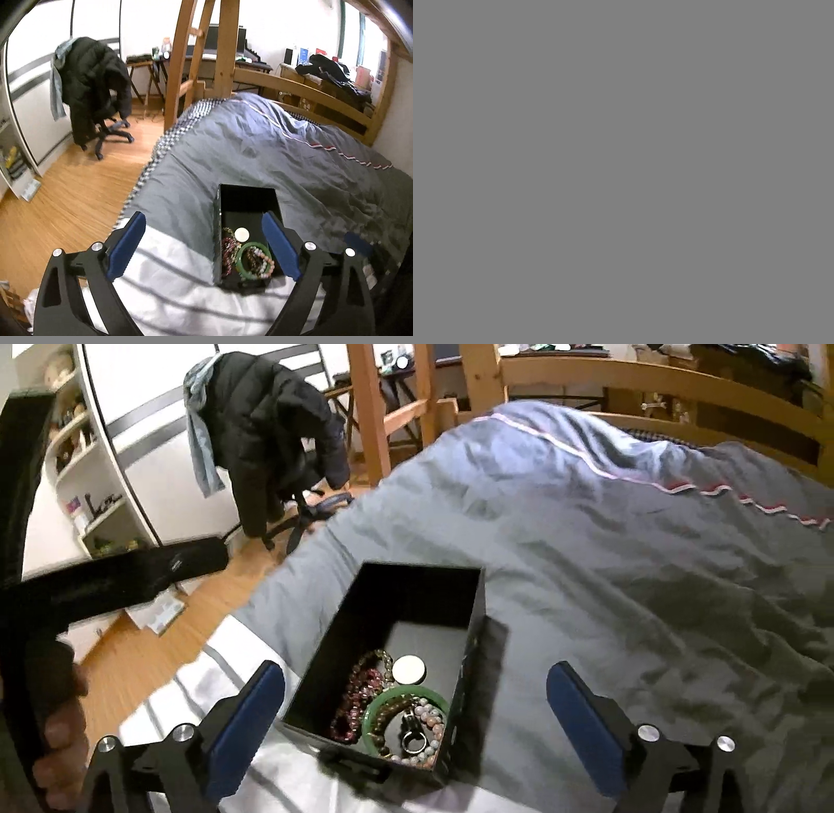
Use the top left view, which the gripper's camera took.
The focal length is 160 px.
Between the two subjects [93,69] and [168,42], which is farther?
[168,42]

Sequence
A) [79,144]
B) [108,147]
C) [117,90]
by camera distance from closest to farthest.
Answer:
[117,90] < [79,144] < [108,147]

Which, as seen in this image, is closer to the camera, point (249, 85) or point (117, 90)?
point (117, 90)

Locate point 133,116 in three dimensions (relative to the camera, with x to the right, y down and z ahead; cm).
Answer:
(-90.5, -71.2, 180.2)

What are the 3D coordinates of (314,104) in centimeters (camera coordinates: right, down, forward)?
(69.8, -43.0, 77.7)

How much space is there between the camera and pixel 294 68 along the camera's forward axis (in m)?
1.11

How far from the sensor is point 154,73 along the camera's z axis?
1.58 meters

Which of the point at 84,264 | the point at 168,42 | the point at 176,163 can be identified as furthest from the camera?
the point at 168,42

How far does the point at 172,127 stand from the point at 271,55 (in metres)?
1.71

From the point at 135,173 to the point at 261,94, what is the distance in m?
1.56

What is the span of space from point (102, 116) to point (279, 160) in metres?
1.26

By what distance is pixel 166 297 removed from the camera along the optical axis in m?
0.17

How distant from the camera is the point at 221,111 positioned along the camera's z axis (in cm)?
47.1

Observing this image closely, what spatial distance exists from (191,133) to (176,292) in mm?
362

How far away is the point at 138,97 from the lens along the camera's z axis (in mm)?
2020

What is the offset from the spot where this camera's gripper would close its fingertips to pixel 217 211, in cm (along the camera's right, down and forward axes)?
(2.2, 3.4, 14.4)

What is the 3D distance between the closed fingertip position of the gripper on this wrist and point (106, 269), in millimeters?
90

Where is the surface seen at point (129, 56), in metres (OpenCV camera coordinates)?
(-0.842, -1.291, 1.288)

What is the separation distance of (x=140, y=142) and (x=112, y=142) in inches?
13.16

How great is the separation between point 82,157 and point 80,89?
2.487 ft

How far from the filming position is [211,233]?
0.28 m

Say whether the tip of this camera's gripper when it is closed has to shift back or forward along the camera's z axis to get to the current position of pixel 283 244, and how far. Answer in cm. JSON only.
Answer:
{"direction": "back", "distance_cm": 5.1}

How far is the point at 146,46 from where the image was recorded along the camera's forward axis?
1574mm

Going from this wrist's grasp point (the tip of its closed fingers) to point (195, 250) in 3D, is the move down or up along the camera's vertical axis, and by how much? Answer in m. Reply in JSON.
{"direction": "down", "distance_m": 0.098}

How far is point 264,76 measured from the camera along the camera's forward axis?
66.4cm

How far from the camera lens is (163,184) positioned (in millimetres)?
303
